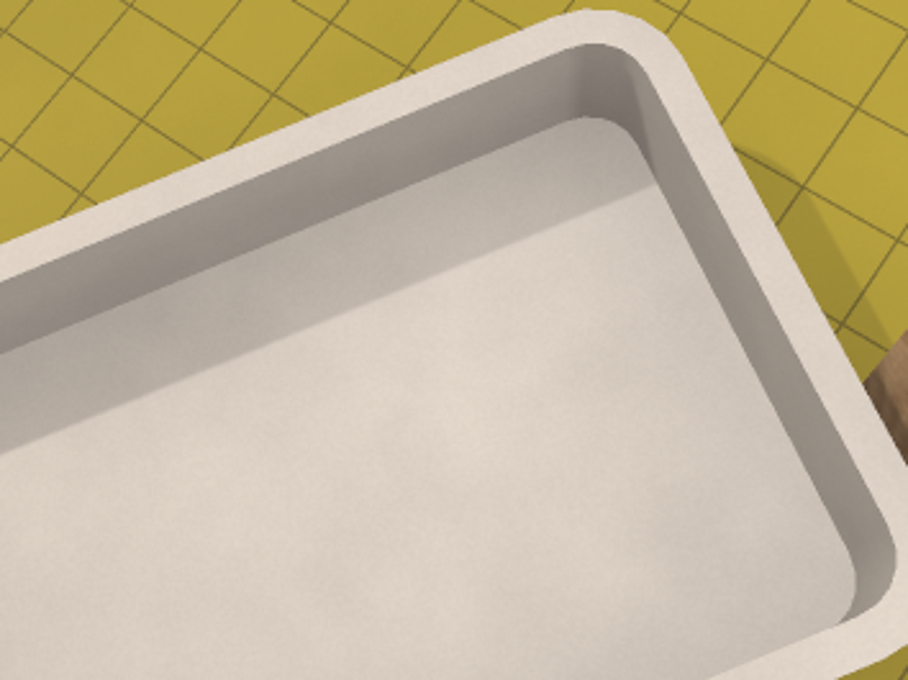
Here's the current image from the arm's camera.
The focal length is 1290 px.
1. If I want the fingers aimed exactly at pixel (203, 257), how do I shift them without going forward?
left 41 millimetres, then up 25 millimetres
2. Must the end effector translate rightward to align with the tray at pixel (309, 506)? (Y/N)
N
